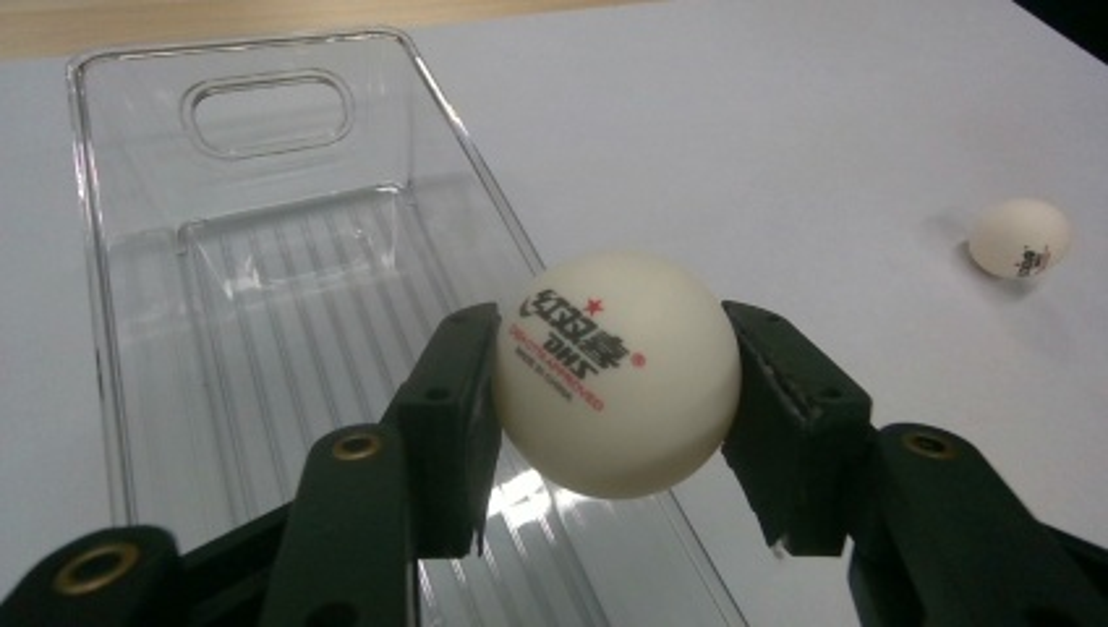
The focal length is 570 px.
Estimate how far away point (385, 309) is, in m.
0.221
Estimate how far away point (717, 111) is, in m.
0.333
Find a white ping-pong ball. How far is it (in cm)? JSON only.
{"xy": [1020, 233], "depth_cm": 27.0}
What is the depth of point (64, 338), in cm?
19.2
